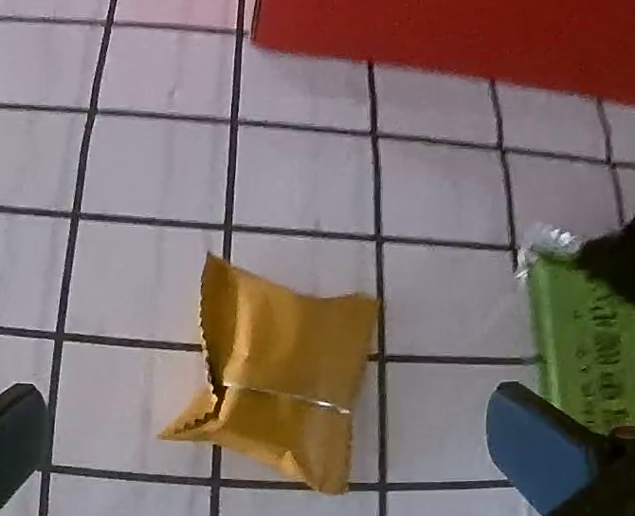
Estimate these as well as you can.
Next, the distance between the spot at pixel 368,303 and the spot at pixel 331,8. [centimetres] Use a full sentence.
The estimated distance from the spot at pixel 331,8 to the spot at pixel 368,303 is 9.5 cm.
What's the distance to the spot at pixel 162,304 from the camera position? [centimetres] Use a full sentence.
The estimated depth of the spot at pixel 162,304 from the camera is 20.5 cm.
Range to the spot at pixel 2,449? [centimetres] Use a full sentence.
Looking through the camera, the spot at pixel 2,449 is about 10.7 cm away.
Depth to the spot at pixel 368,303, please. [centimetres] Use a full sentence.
The distance from the camera to the spot at pixel 368,303 is 20.7 cm.
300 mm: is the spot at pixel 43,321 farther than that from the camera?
no
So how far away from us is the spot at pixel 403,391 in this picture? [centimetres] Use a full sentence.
The estimated depth of the spot at pixel 403,391 from the camera is 20.9 cm.
